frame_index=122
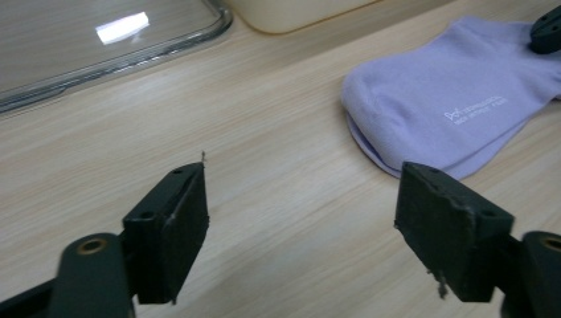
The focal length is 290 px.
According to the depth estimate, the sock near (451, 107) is 18.3 centimetres from the camera.
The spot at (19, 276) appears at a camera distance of 11.8 centimetres.
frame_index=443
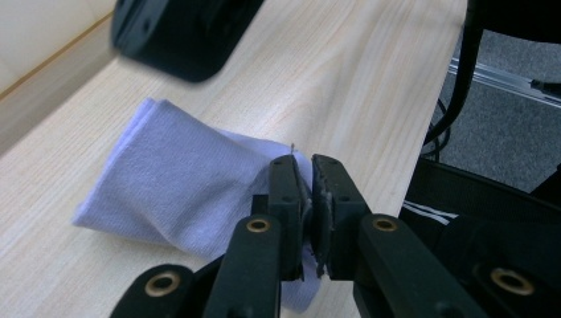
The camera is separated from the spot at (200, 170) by 10.0 centimetres.
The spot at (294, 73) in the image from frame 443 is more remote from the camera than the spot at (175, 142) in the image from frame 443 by 7.3 centimetres.
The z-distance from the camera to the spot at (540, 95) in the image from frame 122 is 19.3 centimetres.
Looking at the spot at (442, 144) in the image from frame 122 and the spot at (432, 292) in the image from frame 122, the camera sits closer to the spot at (432, 292) in the image from frame 122.
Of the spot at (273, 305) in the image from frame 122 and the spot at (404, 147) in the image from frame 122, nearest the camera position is the spot at (273, 305) in the image from frame 122.
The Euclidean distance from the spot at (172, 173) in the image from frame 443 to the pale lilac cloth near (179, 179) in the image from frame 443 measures 0.3 centimetres.
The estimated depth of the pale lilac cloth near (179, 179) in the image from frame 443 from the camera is 9.9 centimetres.
